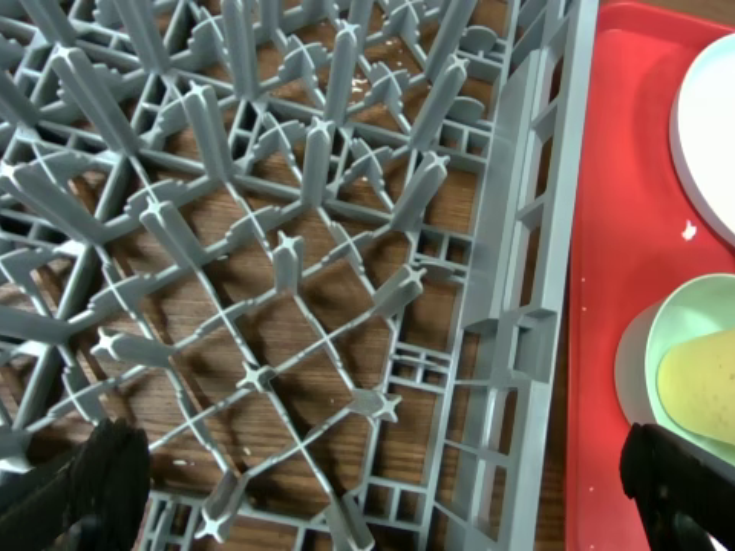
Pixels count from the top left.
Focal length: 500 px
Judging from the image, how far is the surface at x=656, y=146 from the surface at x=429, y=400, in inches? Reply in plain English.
9.6 inches or so.

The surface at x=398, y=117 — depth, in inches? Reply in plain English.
Its depth is about 11.8 inches.

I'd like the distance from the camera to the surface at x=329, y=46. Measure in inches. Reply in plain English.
Somewhere near 12.5 inches.

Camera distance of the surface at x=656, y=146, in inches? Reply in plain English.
13.5 inches, roughly.

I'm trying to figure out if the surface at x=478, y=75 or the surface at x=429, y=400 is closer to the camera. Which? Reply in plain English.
The surface at x=429, y=400 is nearer.

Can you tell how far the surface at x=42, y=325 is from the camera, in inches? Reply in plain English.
8.9 inches.

